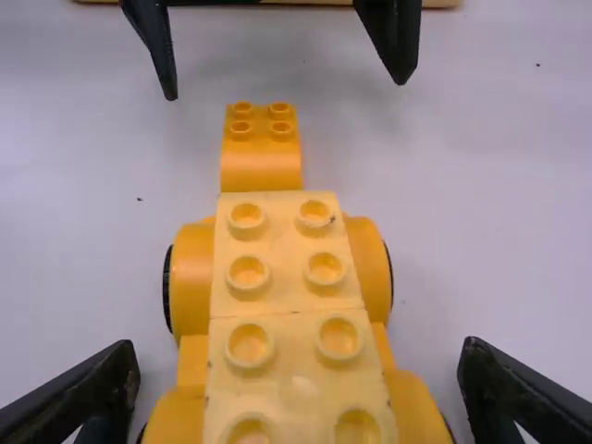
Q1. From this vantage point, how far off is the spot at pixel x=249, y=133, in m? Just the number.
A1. 0.147

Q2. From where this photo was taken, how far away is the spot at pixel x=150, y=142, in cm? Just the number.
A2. 17.9

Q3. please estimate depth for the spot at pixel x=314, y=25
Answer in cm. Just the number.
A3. 30.3

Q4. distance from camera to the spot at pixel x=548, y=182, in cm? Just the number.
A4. 17.2

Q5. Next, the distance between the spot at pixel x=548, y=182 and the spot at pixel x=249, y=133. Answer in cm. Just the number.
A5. 14.3

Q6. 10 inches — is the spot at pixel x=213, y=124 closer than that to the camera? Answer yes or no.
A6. Yes.

